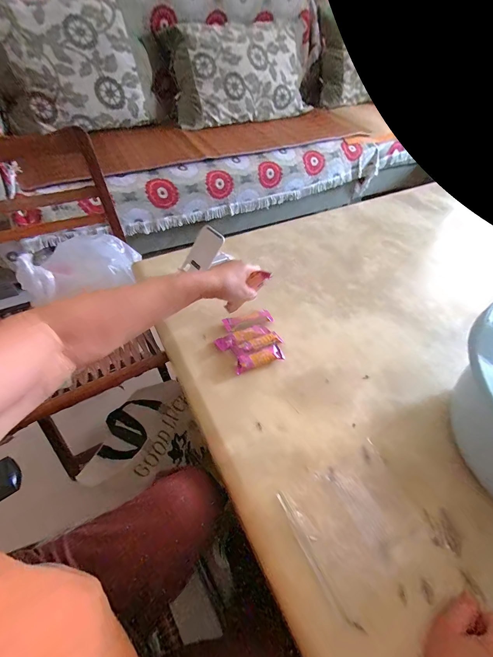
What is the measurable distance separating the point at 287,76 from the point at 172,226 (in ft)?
3.146

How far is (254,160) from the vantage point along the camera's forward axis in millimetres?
1205

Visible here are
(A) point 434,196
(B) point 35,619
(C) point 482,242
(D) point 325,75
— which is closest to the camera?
(B) point 35,619

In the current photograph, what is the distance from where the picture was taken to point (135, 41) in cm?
113.3

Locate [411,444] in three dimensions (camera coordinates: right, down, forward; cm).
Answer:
(24.7, 17.3, 41.2)

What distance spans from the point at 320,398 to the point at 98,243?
0.600m

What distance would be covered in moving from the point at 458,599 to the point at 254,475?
251 millimetres

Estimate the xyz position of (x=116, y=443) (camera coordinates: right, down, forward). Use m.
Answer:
(-0.326, 0.288, 0.690)

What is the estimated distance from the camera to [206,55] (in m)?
1.206

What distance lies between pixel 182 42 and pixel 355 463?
1655 millimetres

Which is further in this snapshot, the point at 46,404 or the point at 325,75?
the point at 325,75

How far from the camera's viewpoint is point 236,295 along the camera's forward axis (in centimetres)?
42.0

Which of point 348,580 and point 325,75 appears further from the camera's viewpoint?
point 325,75

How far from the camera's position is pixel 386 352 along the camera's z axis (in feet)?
1.641

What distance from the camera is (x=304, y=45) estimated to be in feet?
4.528

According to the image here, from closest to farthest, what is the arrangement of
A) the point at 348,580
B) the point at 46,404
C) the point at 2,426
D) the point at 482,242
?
the point at 2,426, the point at 348,580, the point at 46,404, the point at 482,242

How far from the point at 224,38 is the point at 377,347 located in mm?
1544

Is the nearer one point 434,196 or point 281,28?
point 434,196

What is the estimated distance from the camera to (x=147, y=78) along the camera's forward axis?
1.212 meters

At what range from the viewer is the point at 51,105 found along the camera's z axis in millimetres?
1104

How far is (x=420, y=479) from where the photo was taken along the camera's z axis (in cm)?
38.3

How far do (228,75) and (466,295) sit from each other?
1.378 metres

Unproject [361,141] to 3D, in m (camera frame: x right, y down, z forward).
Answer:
(0.555, -0.903, 1.333)
